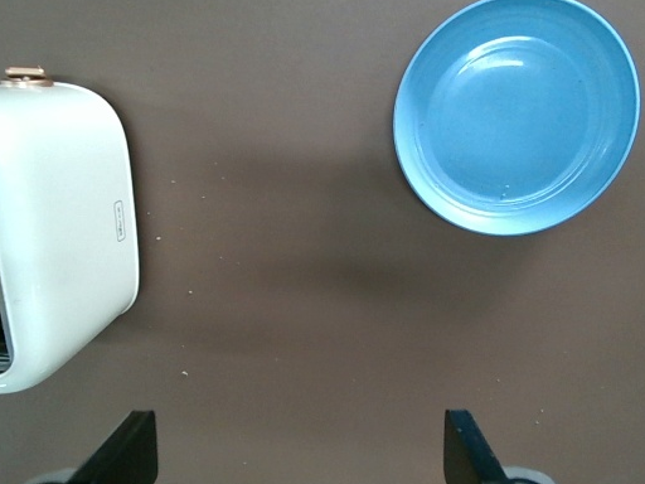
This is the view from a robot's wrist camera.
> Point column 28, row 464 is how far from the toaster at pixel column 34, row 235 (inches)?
17.1 inches
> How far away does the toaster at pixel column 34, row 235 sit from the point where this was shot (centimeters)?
34.0 centimeters
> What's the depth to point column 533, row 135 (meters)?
0.420 meters
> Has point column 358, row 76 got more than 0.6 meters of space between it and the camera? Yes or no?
no
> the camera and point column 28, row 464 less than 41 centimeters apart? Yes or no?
no
